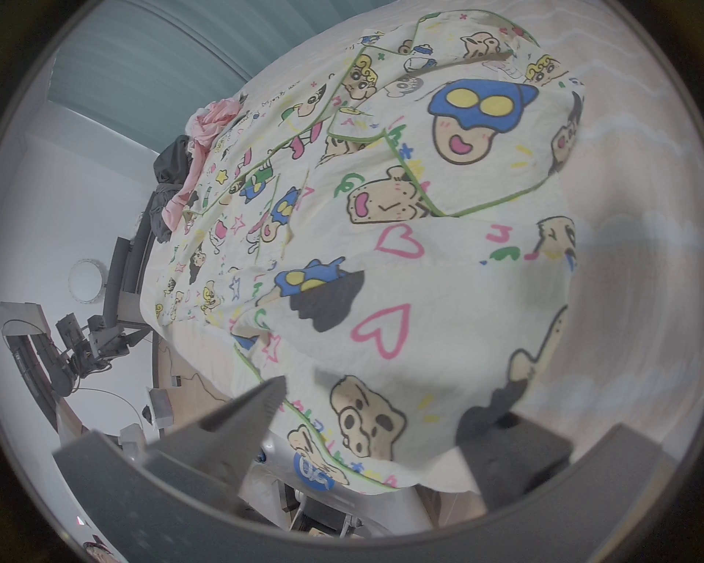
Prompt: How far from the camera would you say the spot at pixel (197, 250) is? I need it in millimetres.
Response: 236 millimetres

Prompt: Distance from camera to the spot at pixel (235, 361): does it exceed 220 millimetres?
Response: No

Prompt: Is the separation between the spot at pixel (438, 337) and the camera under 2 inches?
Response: No

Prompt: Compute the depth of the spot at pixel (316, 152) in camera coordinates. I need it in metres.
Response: 0.145 metres

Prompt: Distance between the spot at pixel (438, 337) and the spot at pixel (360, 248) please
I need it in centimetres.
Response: 5.4 centimetres

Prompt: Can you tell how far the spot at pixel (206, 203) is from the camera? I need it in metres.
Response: 0.256 metres

